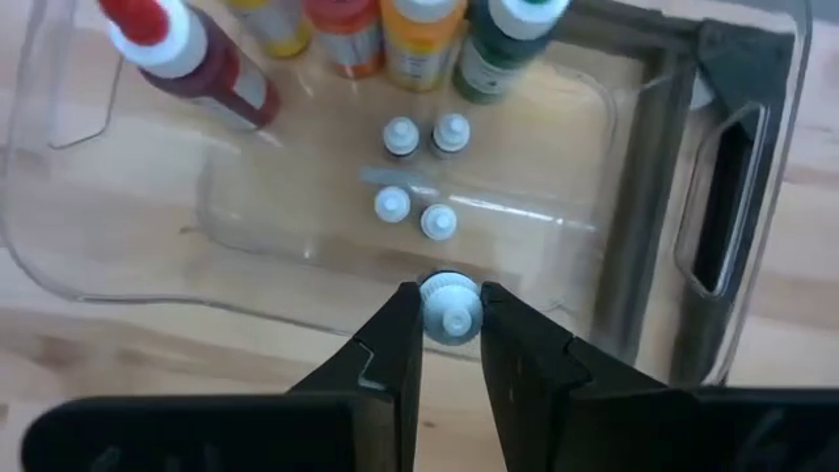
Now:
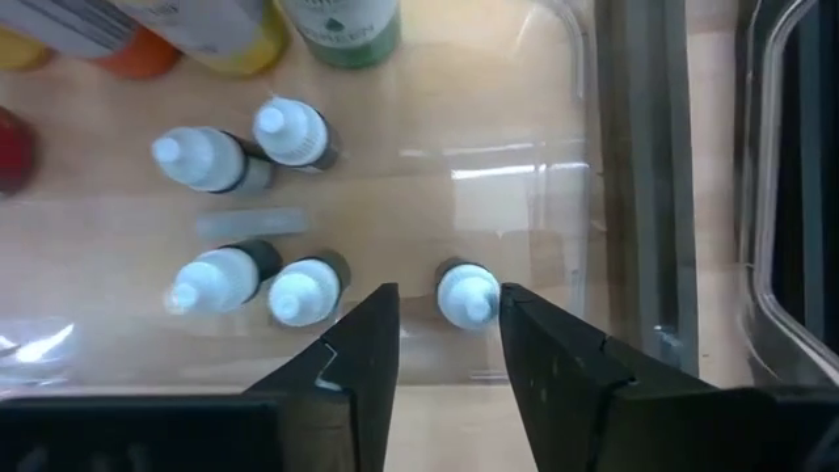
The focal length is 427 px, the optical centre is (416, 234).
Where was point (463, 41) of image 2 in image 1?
[546, 102]
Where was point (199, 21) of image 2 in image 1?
[420, 63]
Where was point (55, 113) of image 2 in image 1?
[293, 86]
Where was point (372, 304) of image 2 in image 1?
on the gripper
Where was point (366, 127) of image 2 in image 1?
[478, 139]
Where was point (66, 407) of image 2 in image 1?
on the gripper
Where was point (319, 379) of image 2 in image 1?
on the gripper
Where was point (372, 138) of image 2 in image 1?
[480, 146]
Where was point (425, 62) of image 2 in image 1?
[521, 109]
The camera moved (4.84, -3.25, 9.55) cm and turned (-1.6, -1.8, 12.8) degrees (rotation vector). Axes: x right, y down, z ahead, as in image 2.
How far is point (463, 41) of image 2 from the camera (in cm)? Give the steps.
In image 1: (546, 102)
Lens distortion: small
With the camera's turn undone = (546, 102) rotated by (1.6, 1.8, -12.8) degrees = (527, 60)
Disparity in x = 527 - 463 = 64 px
Pixels from centre = 527 - 416 = 111 px
Depth = (focal length · move right - pixels from centre · move ahead) / disparity = (427 · 4.84 - 111 · 9.55) / 64 = (2066.68 - 1060.05) / 64 = 1006.63 / 64 = 15.7 cm
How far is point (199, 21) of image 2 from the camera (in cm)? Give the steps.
In image 1: (420, 63)
Lens distortion: small
With the camera's turn undone = (420, 63) rotated by (1.6, 1.8, -12.8) degrees = (394, 51)
Disparity in x = 394 - 199 = 195 px
Pixels from centre = 394 - 416 = -22 px
Depth = (focal length · move right - pixels from centre · move ahead) / disparity = (427 · 4.84 - (-22) · 9.55) / 195 = (2066.68 - (-210.1)) / 195 = 2276.78 / 195 = 11.7 cm
